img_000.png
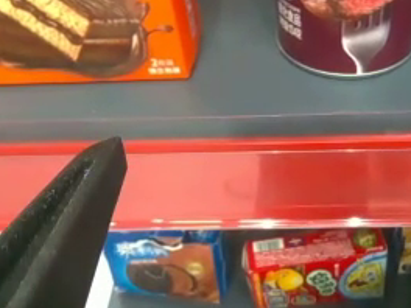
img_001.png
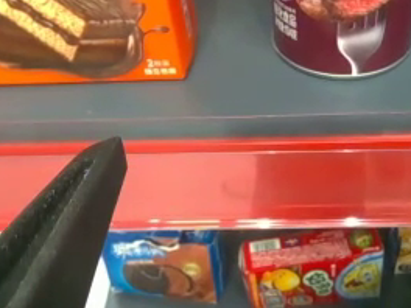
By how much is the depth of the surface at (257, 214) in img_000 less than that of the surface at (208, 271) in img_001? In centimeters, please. 35.3 centimetres.
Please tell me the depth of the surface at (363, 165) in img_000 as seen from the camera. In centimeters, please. 19.7 centimetres.
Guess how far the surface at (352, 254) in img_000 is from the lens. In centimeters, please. 51.3 centimetres.
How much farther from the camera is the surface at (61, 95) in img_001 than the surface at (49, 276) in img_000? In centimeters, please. 15.1 centimetres.
